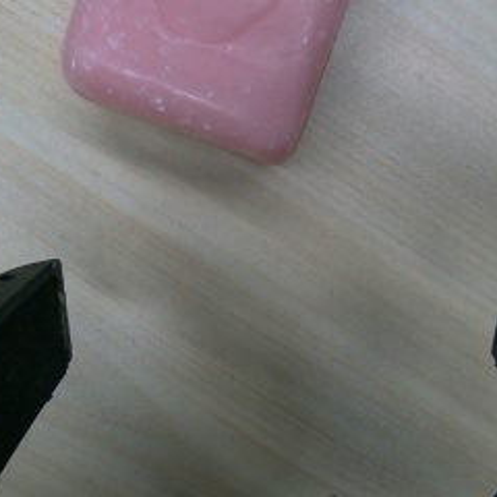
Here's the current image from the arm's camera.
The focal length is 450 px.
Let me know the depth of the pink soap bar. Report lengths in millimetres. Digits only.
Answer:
90
